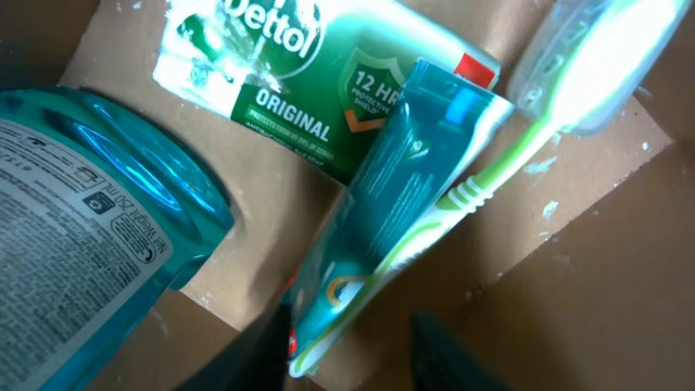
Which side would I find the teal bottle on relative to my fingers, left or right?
left
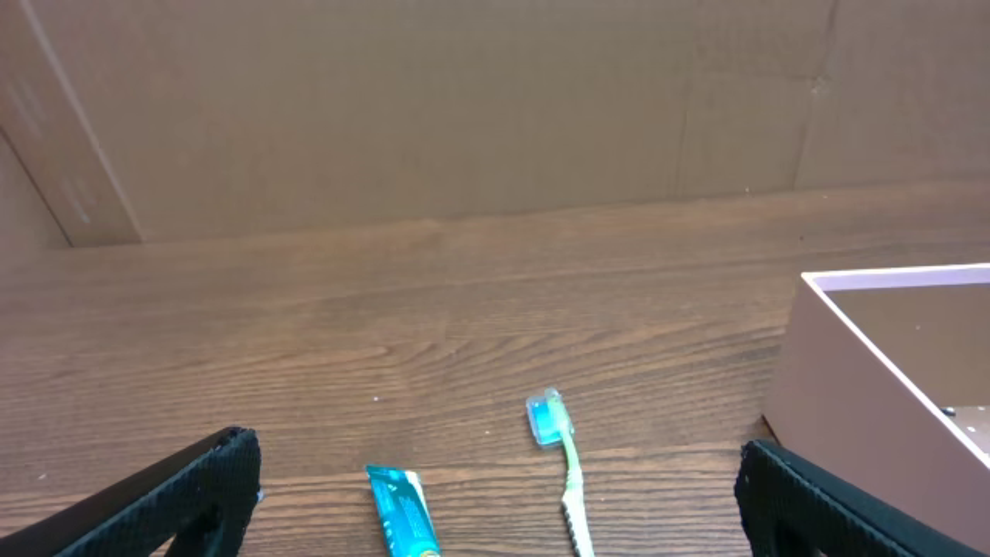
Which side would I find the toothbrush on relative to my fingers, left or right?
right
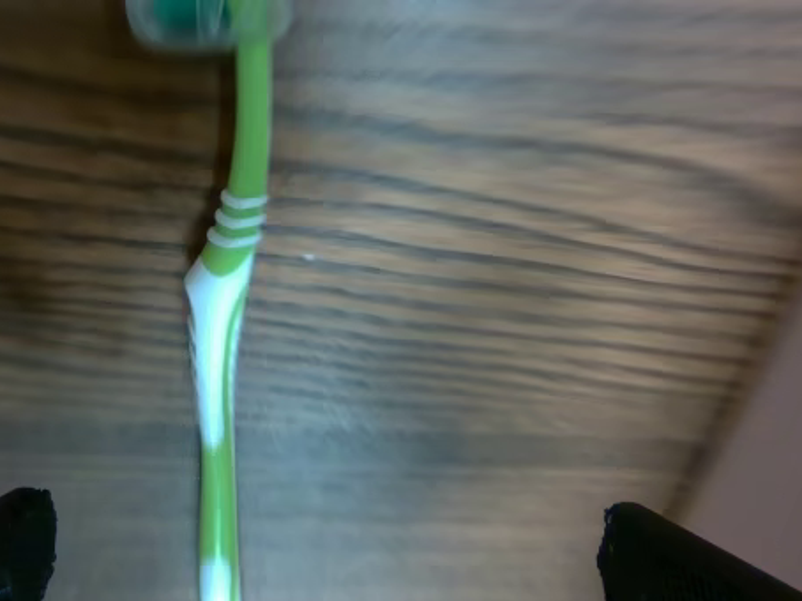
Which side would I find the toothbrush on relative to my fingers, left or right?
left
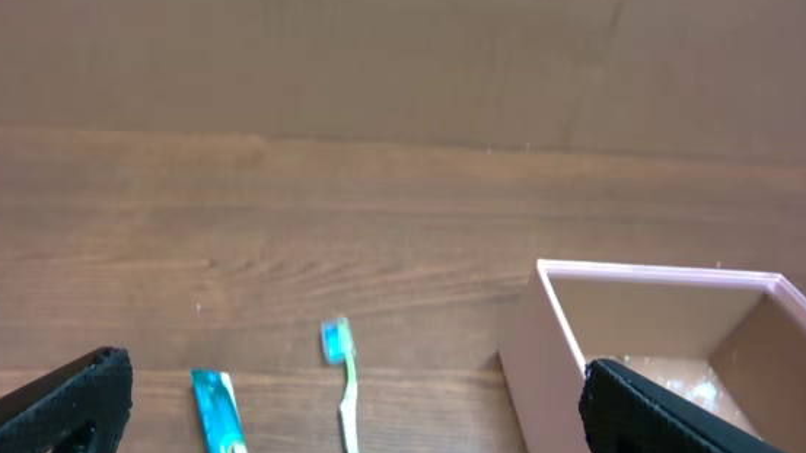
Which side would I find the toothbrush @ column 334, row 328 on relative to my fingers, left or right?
left
